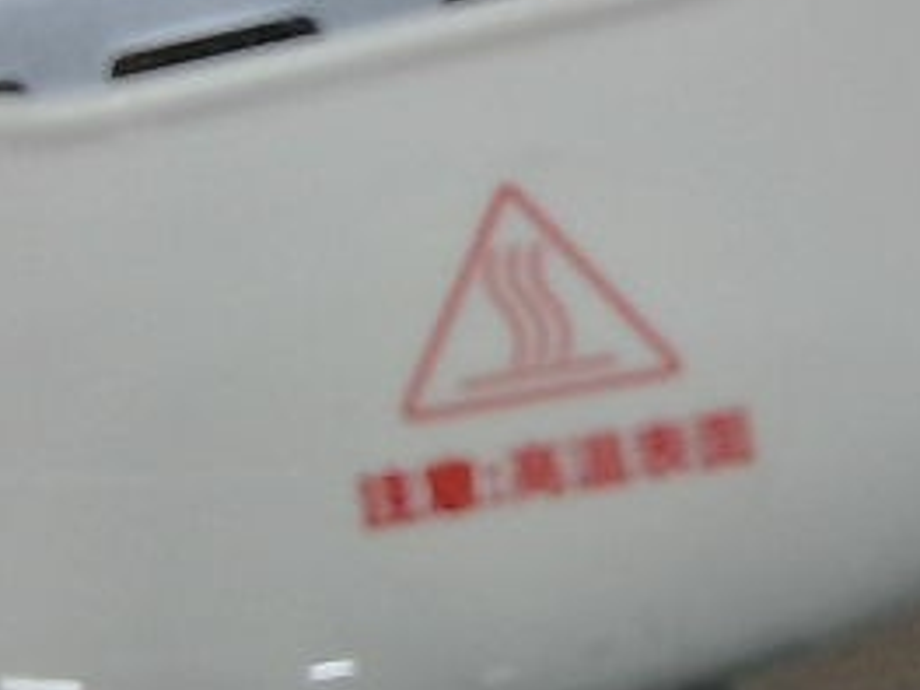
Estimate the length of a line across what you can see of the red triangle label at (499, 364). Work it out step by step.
True size: about 1.4 cm
Opposite edges: (442, 420), (599, 270)
Size in pixels = sqrt((599 - 442)^2 + (420 - 270)^2) = 217 px
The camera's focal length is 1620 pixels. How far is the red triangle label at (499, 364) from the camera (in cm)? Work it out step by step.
Distance from the camera = focal length * true size / size in pixels = 1620 * 1.4 / 217 = 10.5 cm
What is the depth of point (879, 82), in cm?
10.3
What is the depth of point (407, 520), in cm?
10.3
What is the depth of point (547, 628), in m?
0.106
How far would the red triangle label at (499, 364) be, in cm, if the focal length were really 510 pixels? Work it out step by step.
Distance from the camera = focal length * true size / size in pixels = 510 * 1.4 / 217 = 3.3 cm
